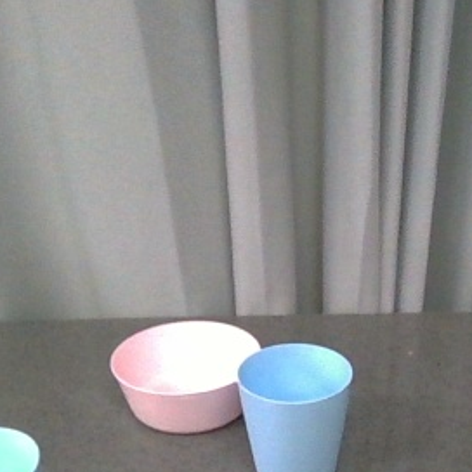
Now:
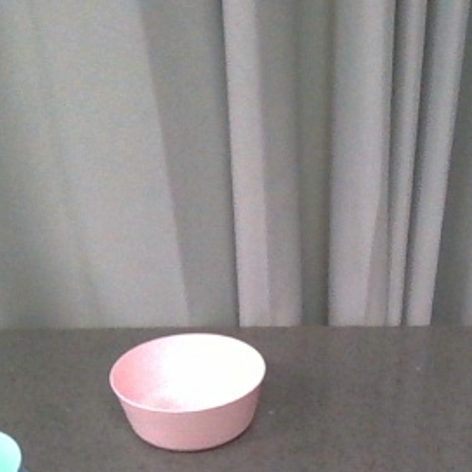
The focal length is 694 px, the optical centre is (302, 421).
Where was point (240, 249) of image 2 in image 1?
[235, 239]
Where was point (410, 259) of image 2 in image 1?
[401, 247]
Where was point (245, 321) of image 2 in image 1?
[241, 309]
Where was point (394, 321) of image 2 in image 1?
[387, 307]
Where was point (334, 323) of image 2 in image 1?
[328, 310]
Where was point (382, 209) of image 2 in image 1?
[374, 198]
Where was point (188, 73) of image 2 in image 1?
[182, 67]
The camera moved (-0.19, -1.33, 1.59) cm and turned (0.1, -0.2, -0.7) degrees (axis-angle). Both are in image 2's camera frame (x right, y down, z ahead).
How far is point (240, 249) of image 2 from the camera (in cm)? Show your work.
In image 1: (235, 239)
Lens distortion: small
Without the rotation = (235, 239) rotated by (-0.1, 0.2, 0.7) degrees = (240, 240)
Parallax in y = 240 - 249 = -9 px, too small to triangulate
Depth ≈ 66.7 cm
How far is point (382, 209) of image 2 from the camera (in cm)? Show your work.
In image 1: (374, 198)
Lens distortion: small
Without the rotation = (374, 198) rotated by (-0.1, 0.2, 0.7) degrees = (379, 200)
Parallax in y = 200 - 209 = -9 px, too small to triangulate
Depth ≈ 62.5 cm
